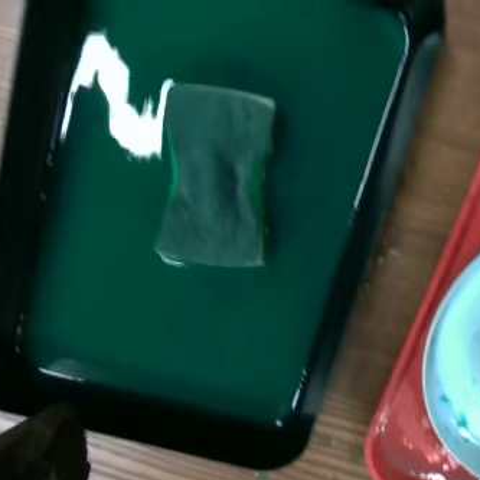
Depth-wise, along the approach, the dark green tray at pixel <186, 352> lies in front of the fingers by 6.3 inches.
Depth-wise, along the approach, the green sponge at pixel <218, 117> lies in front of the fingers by 6.6 inches.
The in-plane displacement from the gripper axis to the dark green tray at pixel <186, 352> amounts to 2.7 inches to the left and 4.1 inches down.
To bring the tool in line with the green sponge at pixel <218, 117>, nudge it left.
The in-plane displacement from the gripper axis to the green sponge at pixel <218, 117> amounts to 1.6 inches to the left and 1.3 inches up.
